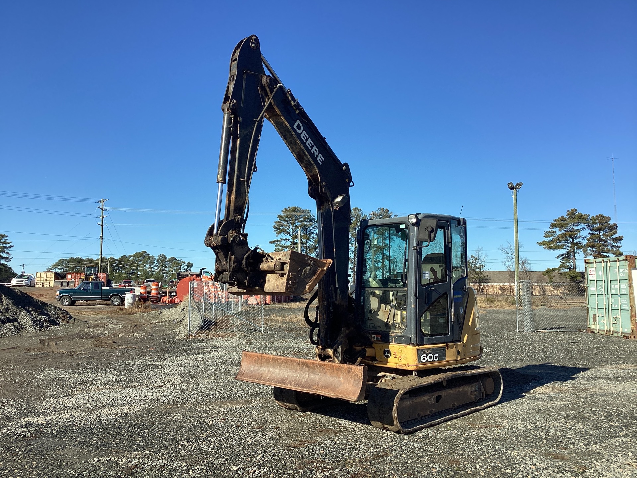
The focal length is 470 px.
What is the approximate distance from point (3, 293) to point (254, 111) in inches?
727

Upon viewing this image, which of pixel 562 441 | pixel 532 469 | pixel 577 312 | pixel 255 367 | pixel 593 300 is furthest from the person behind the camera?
pixel 577 312

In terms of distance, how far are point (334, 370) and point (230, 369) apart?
492 centimetres

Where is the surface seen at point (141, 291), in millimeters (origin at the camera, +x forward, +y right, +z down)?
(31125, -11770, 3525)

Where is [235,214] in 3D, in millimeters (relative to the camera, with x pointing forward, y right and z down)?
(5375, -960, -277)

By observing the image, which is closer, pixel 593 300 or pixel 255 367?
pixel 255 367

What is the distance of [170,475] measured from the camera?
14.6 ft

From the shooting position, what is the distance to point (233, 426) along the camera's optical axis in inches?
238

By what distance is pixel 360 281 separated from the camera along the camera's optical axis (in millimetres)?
7320

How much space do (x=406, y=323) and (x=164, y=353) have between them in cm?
805

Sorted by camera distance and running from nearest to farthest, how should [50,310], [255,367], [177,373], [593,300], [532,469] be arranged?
1. [532,469]
2. [255,367]
3. [177,373]
4. [593,300]
5. [50,310]

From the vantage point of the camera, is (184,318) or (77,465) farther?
(184,318)

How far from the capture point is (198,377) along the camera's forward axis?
9.23 meters

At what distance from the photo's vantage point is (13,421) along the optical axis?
6.27 metres

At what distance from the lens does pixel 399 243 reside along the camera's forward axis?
22.7 feet

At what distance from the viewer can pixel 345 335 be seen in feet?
21.7

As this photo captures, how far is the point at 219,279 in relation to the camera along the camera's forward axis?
5184mm

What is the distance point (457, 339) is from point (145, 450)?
4531mm

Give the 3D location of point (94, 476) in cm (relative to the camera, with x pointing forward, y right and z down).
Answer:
(445, -213, 226)

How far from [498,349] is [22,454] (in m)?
11.8

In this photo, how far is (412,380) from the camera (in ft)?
20.2

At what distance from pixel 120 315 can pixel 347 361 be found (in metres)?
21.9

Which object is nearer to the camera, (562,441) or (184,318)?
(562,441)
